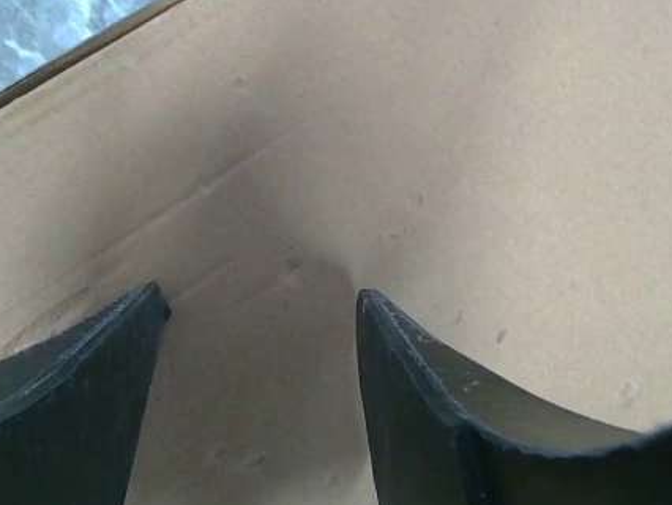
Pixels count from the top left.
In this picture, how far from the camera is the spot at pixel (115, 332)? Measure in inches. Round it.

5 in.

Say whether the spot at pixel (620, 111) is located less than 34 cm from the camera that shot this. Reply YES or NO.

YES

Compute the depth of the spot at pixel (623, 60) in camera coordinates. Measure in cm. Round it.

It's about 18 cm away.

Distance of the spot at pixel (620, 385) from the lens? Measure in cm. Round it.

That's 18 cm.

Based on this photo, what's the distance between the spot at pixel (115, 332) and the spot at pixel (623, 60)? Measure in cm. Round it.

~16 cm

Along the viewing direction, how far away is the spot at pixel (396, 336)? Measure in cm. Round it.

It's 11 cm away.

